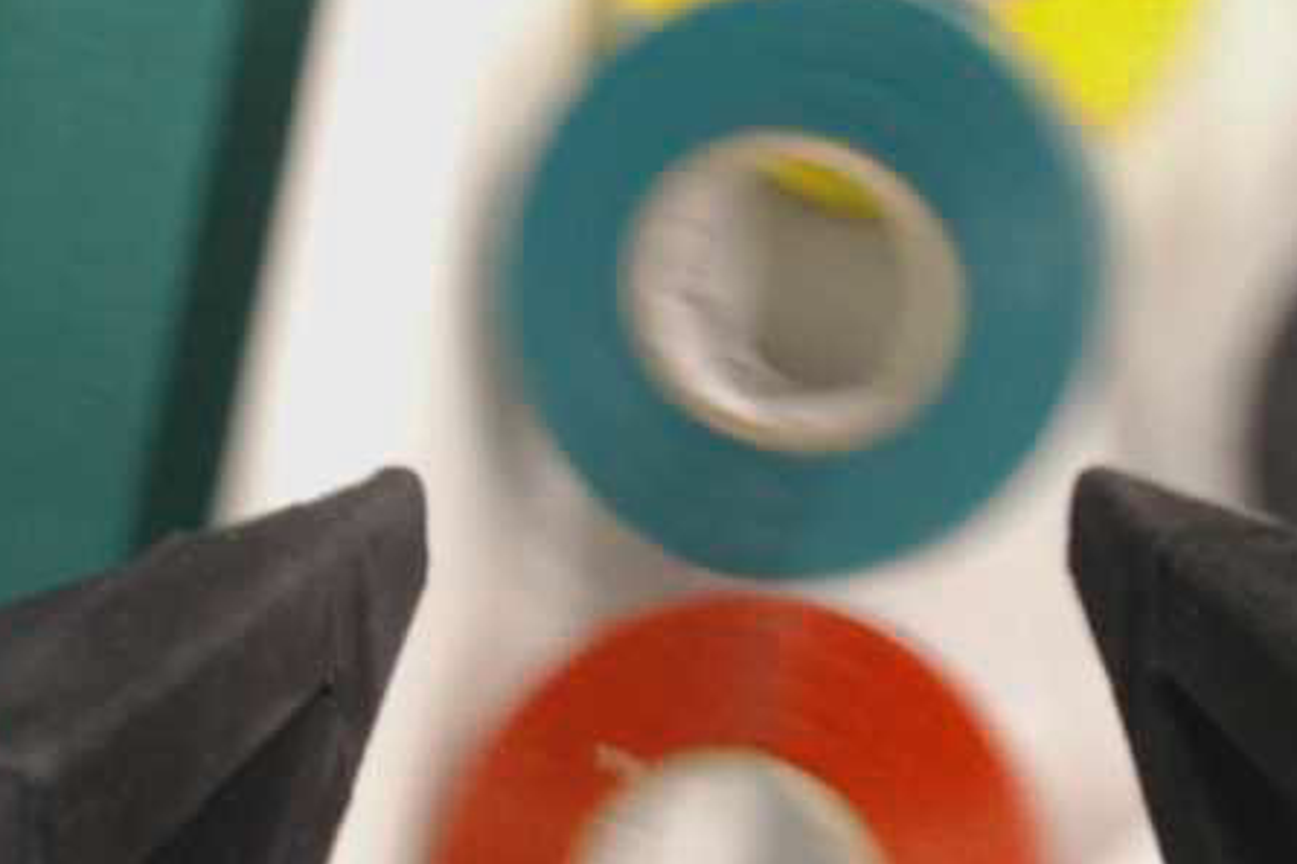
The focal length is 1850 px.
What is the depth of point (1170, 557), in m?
0.136
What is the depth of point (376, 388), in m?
0.249
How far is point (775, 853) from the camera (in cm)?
23.1
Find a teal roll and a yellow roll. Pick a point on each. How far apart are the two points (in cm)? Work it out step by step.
Teal roll: at (894, 80), depth ≈ 20.6 cm
Yellow roll: at (1094, 1), depth ≈ 22.3 cm
Offset in the image plane ≈ 2.9 cm
Depth offset = 22.3 - 20.6 = 1.7 cm
Distance = sqrt(offset in the image plane^2 + depth offset^2) = sqrt(2.9^2 + 1.7^2) = 3.4 cm
